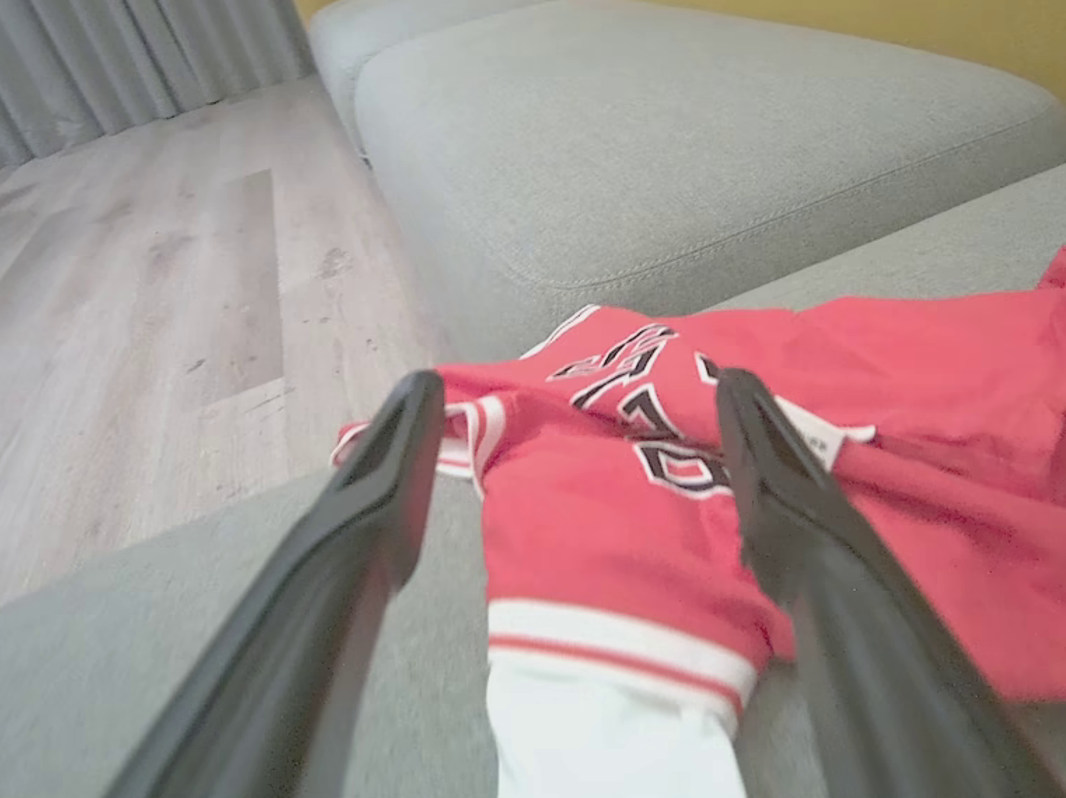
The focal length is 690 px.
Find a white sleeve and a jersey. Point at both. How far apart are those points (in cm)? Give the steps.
White sleeve: pixel (608, 745), depth ≈ 17.0 cm
Jersey: pixel (1013, 508), depth ≈ 18.2 cm
Difference across the image ≈ 12.3 cm
Depth difference = 18.2 - 17.0 = 1.2 cm
Total distance = sqrt(difference across the image^2 + depth difference^2) = sqrt(12.3^2 + 1.2^2) = 12.4 cm
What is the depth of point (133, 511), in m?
0.881
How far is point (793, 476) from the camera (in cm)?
8.6
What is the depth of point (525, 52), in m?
0.948
